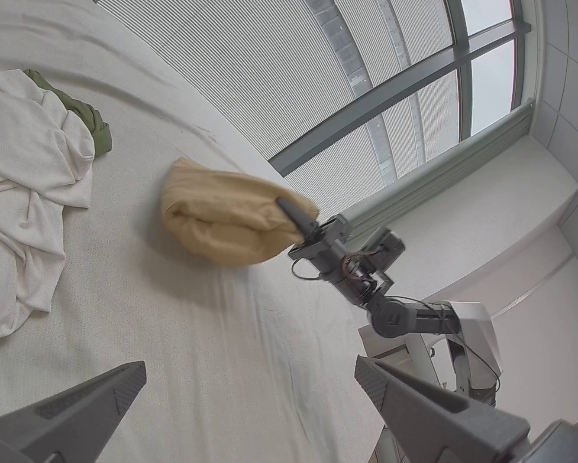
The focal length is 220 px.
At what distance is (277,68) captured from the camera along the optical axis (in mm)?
1027

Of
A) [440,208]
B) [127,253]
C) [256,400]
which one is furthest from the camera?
[440,208]

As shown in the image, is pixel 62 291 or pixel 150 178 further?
pixel 150 178

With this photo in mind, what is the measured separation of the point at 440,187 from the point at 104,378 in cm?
234.4

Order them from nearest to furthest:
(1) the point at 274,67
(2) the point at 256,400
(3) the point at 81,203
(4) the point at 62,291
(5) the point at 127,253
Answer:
(4) the point at 62,291, (3) the point at 81,203, (5) the point at 127,253, (2) the point at 256,400, (1) the point at 274,67

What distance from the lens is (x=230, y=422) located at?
0.667 ft

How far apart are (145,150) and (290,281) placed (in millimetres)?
456

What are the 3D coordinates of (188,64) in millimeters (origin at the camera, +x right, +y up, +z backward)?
(-428, 794, -844)

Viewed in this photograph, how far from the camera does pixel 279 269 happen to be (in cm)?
56.5

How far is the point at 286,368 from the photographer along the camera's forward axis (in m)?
0.365

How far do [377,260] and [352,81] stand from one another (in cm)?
131.1

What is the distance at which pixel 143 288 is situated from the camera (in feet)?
0.671

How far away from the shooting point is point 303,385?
0.381 metres

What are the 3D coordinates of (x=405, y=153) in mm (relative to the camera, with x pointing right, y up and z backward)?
(910, 598, -1637)

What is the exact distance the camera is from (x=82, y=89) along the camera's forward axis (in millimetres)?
232

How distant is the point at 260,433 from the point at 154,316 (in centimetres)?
21.6

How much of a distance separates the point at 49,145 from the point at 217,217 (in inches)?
7.92

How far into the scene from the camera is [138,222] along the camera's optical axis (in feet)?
0.790

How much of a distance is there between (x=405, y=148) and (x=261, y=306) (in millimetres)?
1698

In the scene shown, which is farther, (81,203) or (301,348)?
(301,348)

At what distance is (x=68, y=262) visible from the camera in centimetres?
13.8

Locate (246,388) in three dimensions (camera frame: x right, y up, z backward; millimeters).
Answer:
(-51, -215, -259)

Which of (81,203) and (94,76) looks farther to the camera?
(94,76)
